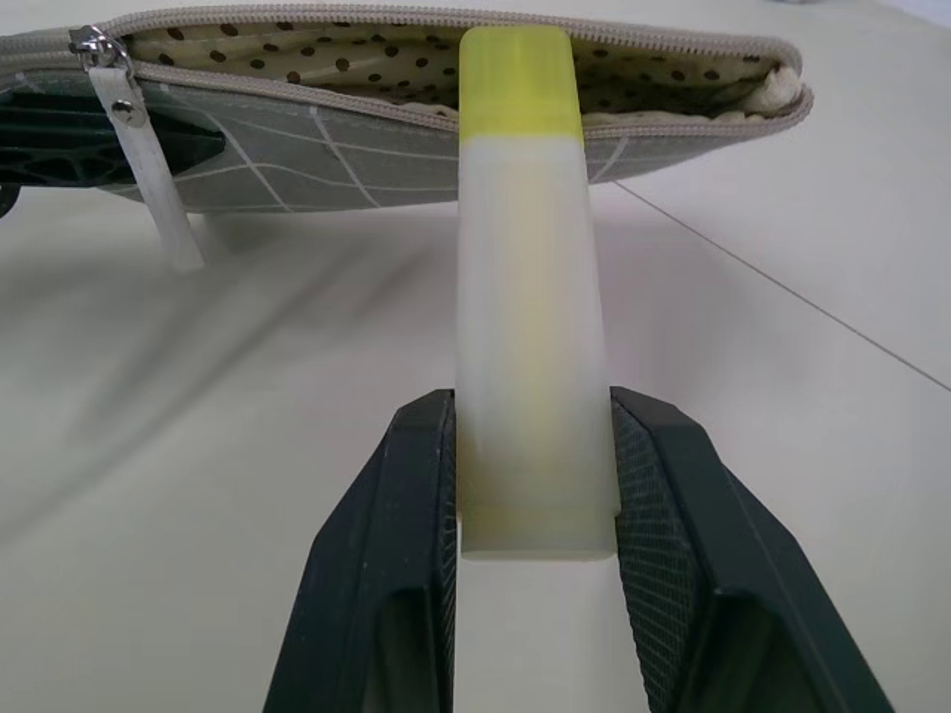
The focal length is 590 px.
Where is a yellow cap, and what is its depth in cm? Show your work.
Location: (517, 83)
Opposite edges: (460, 86), (575, 83)
Size in pixels = sqrt((575 - 460)^2 + (86 - 83)^2) = 115 px
Real size: about 2.3 cm
Distance = focal length * real size / size in pixels = 590 * 2.3 / 115 = 11.8 cm
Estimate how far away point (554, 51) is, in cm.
11.5
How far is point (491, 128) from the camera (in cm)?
10.9
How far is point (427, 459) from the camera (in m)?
0.071
